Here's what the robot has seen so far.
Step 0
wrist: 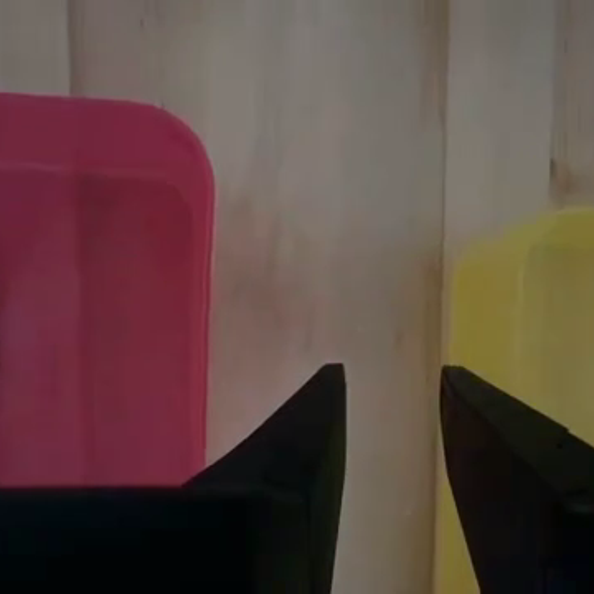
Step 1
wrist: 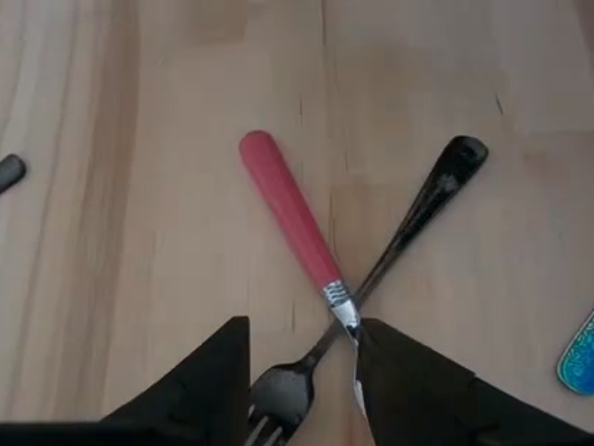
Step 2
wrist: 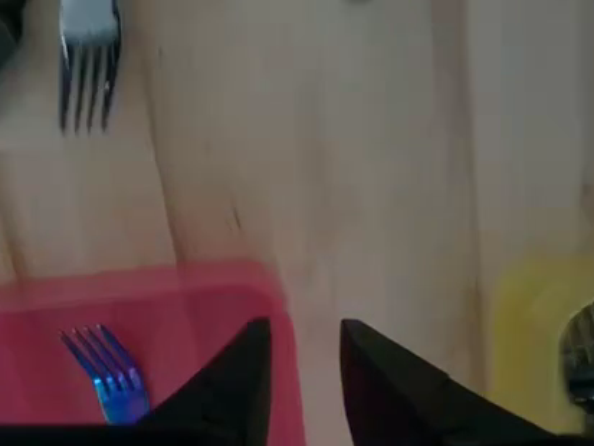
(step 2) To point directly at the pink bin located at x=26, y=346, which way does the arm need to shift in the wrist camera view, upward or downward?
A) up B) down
B
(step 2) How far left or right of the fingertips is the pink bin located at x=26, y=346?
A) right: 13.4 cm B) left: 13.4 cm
B
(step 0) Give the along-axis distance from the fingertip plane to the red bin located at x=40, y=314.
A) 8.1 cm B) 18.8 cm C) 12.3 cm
A
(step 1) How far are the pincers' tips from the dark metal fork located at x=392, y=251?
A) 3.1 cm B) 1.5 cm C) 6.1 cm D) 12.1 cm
D
